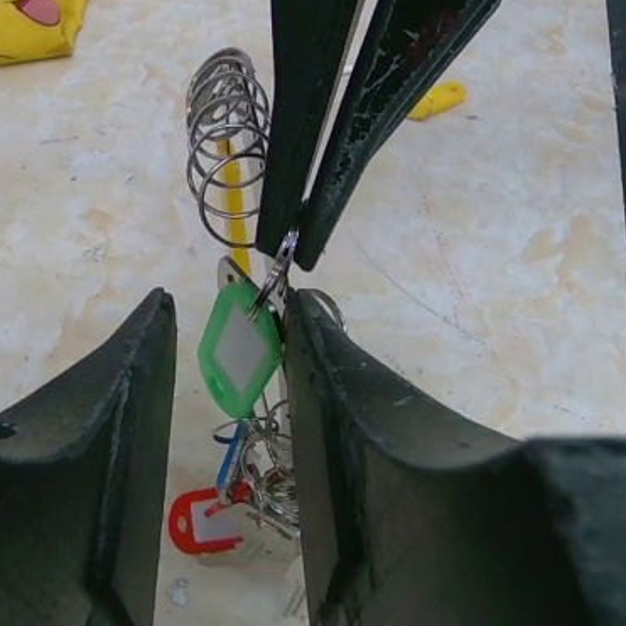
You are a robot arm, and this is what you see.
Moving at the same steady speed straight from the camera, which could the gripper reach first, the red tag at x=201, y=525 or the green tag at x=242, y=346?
The green tag.
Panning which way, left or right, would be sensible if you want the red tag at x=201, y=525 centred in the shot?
Left.
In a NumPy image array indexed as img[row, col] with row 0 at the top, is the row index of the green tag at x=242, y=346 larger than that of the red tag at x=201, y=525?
No.
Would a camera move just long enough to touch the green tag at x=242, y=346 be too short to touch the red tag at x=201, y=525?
Yes.
